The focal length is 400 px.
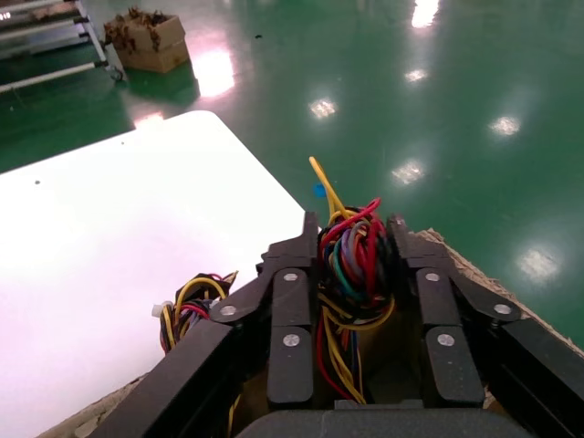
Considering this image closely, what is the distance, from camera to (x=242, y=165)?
2.283 feet

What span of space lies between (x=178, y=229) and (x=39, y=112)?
84.34 inches

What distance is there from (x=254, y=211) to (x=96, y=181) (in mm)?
294

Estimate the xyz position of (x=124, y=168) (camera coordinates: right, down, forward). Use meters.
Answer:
(-0.289, -0.088, 0.719)

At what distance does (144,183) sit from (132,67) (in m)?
2.241

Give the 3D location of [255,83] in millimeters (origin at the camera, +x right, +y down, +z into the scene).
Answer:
(-203, -782, 2329)

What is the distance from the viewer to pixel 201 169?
69.8 cm

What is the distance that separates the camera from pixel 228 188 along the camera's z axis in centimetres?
65.2

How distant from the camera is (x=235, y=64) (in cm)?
252.1

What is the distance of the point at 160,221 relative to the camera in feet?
2.019

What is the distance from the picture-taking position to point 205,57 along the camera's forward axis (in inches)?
103.50

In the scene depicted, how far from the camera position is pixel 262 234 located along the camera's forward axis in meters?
0.564

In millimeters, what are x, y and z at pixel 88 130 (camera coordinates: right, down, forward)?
(-1029, -451, 2112)

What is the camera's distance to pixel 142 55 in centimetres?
251.8

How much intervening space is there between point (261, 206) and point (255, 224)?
0.123 feet

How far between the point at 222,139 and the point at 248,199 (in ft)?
0.615

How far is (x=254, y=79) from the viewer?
2356mm
